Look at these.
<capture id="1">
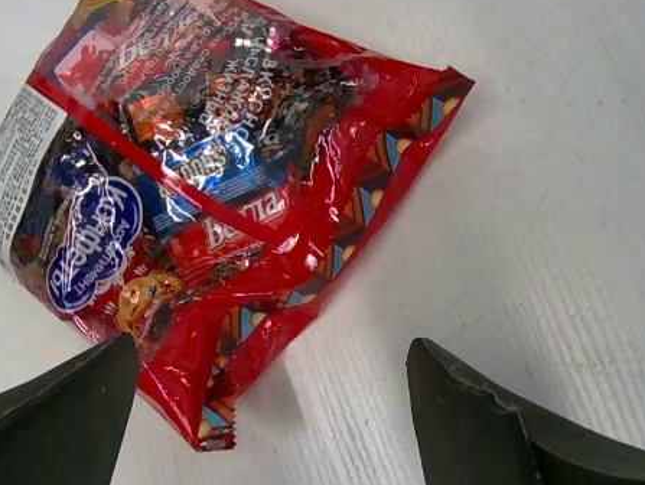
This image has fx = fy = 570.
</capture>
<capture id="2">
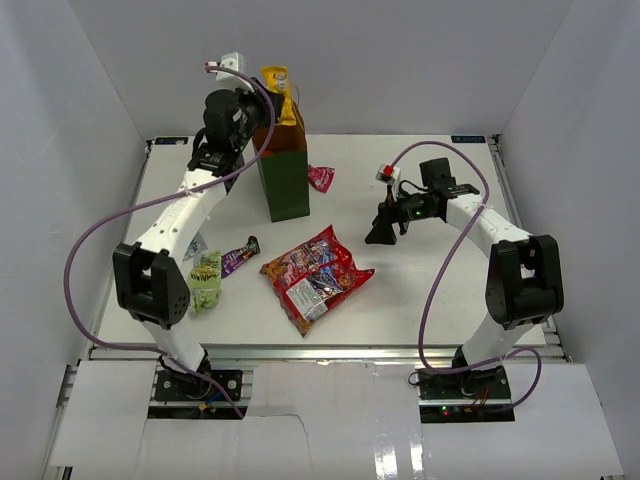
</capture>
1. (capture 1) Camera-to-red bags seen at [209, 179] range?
Approx. 0.251 metres
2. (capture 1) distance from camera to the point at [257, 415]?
Approx. 0.272 metres
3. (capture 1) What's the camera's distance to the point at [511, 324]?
Approx. 0.244 metres
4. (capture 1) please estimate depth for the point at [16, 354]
Approx. 0.329 metres
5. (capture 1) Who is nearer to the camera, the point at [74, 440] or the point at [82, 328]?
The point at [74, 440]
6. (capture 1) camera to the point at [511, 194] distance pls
Approx. 0.256 metres
